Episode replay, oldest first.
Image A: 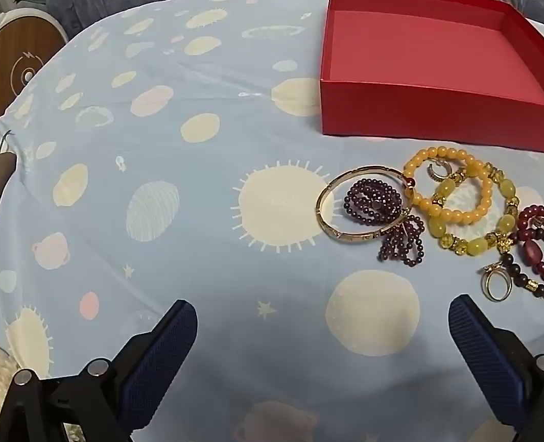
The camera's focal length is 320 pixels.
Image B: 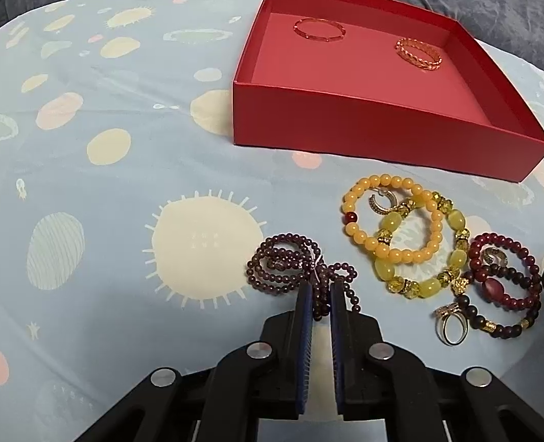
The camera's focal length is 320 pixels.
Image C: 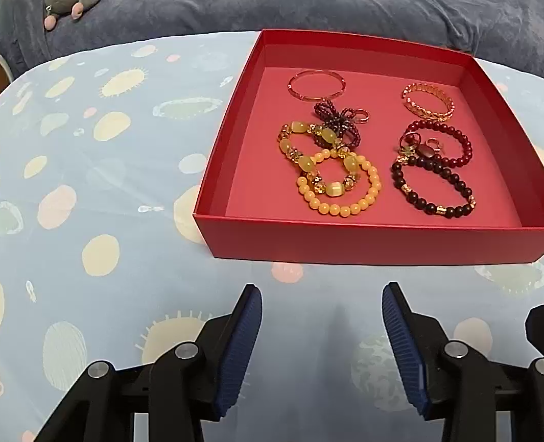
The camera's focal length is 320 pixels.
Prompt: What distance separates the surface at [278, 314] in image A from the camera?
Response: 6.5 in.

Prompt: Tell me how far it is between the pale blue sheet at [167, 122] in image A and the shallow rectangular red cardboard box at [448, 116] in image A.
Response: 9.0 in.

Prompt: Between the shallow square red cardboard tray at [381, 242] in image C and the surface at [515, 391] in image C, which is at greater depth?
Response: The shallow square red cardboard tray at [381, 242] in image C.

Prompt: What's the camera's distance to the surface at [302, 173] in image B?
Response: 7.6 in.

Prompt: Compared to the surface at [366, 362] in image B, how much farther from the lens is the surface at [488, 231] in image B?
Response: 4.2 in.

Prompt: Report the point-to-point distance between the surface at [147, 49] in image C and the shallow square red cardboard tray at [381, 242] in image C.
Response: 16.8 in.

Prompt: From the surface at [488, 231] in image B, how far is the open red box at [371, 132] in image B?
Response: 4.3 in.

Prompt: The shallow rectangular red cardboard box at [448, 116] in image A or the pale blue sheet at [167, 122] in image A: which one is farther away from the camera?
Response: The pale blue sheet.

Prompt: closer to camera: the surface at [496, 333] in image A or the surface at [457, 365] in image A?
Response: The surface at [496, 333] in image A.

